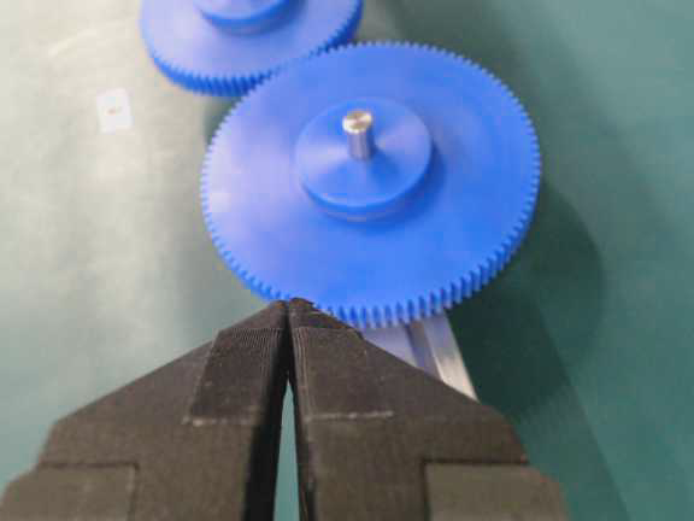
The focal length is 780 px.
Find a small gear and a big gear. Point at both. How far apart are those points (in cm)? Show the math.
Small gear: pixel (248, 42), depth ≈ 39.7 cm
Big gear: pixel (372, 181), depth ≈ 32.7 cm
Difference in the image plane ≈ 9.9 cm
Depth difference = 39.7 - 32.7 = 7.0 cm
Distance = sqrt(difference in the image plane^2 + depth difference^2) = sqrt(9.9^2 + 7.0^2) = 12.1 cm
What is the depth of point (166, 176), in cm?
43.1
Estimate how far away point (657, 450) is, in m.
0.315
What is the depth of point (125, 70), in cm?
47.9
